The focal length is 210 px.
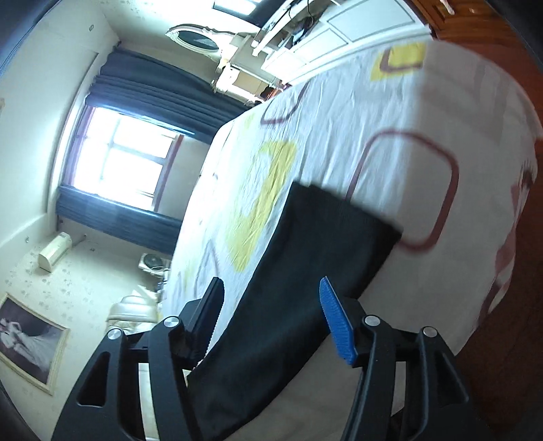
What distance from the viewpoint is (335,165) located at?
21.6cm

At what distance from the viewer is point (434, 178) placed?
0.387 feet

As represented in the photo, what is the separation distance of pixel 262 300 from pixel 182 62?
3.377m

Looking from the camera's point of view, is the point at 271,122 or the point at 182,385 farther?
the point at 271,122

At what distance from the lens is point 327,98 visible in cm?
26.8

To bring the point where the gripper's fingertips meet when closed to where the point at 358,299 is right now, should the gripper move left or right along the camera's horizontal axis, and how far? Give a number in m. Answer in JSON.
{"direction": "right", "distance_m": 0.066}

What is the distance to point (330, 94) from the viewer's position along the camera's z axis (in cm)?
26.2

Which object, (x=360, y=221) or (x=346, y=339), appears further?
(x=360, y=221)

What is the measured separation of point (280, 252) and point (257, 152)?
11.68 inches

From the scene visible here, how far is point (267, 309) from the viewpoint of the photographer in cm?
23.5

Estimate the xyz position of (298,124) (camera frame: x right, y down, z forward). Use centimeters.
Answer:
(4.0, -17.5, 32.2)

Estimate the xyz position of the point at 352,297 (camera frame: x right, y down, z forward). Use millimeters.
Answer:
(62, 55, 151)

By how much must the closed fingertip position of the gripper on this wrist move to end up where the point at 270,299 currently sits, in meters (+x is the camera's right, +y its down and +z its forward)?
(-0.005, 0.048, 0.107)

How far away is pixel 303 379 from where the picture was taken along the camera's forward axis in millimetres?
164

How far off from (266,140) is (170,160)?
291.3cm

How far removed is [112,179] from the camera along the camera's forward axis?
8.178ft

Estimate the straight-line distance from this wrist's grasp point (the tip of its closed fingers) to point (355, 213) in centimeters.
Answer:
9.5

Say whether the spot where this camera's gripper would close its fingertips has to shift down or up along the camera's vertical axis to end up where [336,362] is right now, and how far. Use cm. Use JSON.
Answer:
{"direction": "down", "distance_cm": 7.8}

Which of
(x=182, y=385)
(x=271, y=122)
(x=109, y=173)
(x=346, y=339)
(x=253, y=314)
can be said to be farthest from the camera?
(x=109, y=173)

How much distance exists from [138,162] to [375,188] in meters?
3.429

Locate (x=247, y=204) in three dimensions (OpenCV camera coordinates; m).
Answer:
(-0.053, -0.046, 0.407)

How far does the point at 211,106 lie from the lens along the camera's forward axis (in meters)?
2.529

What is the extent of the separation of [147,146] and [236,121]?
99.28 inches

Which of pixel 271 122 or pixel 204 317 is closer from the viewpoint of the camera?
pixel 204 317

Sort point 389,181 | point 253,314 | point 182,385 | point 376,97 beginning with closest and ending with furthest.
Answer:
1. point 182,385
2. point 389,181
3. point 376,97
4. point 253,314

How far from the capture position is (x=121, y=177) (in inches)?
100.54
